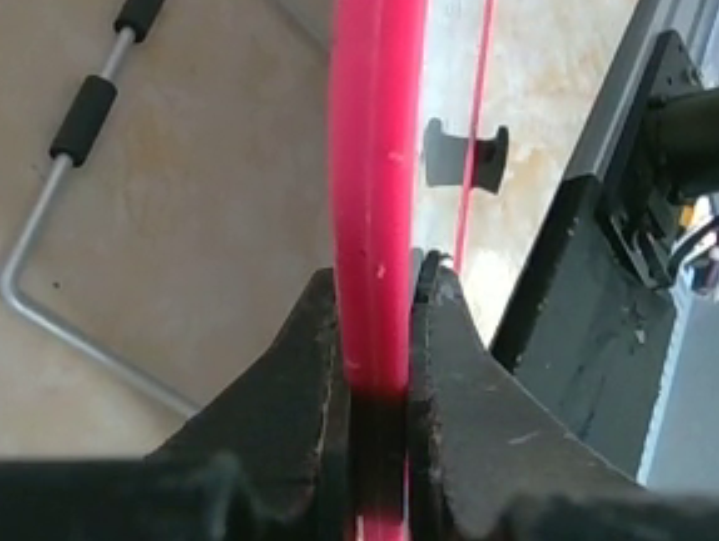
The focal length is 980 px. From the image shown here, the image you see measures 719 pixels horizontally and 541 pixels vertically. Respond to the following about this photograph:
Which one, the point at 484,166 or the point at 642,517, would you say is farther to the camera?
the point at 484,166

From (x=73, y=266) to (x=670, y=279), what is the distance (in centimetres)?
39.5

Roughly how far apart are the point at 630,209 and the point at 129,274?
34.2 centimetres

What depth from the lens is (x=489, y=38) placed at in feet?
1.536

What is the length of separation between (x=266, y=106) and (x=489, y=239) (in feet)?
0.485

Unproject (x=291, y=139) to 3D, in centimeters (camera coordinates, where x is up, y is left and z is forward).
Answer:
(4.7, 2.4, 34.8)

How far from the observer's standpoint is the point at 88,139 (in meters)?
0.277

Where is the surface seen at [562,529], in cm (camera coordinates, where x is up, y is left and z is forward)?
(-0.9, -0.7, 3.4)

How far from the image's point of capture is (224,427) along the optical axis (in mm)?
86

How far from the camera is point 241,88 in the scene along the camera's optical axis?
331 mm

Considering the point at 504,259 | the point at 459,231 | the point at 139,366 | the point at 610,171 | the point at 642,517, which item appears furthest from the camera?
the point at 610,171

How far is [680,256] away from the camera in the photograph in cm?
58.1

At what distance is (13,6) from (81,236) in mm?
66

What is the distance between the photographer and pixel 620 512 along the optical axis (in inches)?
1.36

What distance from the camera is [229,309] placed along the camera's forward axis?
317 mm

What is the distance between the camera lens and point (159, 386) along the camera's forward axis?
0.290 m

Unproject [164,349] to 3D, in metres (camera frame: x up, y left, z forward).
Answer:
(-0.023, 0.058, 0.294)

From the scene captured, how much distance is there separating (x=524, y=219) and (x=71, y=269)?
25.9 cm

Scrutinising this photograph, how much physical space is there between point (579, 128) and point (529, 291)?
11.7cm

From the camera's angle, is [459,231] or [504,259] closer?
[459,231]

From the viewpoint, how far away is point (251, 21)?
1.107ft

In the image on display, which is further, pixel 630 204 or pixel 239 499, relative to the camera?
pixel 630 204

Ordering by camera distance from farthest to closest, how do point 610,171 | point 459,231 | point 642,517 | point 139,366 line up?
point 610,171, point 459,231, point 139,366, point 642,517
